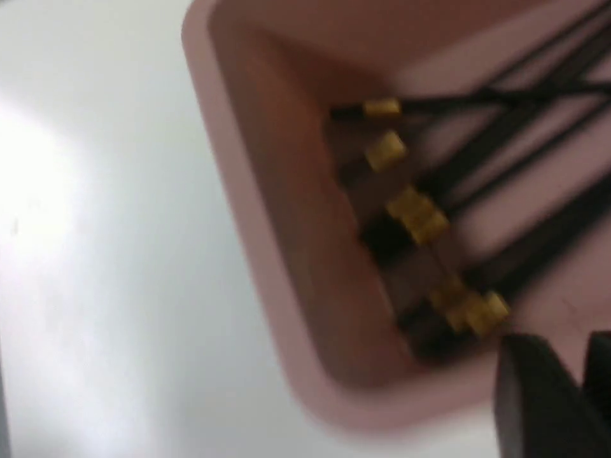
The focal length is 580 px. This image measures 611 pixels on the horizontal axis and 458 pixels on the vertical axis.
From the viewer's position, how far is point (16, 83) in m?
0.414

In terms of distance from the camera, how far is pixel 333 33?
282 mm

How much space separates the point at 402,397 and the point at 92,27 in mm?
344

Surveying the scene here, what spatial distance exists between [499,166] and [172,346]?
186mm

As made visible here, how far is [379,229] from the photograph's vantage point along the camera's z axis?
28.0 cm

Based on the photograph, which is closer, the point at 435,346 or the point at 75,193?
the point at 435,346

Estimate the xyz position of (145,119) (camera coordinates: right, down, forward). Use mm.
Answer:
(-98, -67, 357)

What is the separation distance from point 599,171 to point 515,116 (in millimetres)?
47

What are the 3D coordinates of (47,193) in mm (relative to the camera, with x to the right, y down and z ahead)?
(-161, -22, 366)

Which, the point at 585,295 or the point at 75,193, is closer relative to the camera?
the point at 585,295

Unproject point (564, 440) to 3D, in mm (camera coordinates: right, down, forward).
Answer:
(33, 27, 73)

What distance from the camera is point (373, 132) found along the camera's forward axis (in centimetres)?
30.2

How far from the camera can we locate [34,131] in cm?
39.0

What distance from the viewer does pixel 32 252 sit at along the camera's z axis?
353mm

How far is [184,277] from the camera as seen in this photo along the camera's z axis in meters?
0.308

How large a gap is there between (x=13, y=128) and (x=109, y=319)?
0.560 ft

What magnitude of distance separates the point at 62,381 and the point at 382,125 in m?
0.219

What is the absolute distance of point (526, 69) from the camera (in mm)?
285

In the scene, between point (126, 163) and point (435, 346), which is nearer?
point (435, 346)

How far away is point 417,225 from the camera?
27.3 centimetres
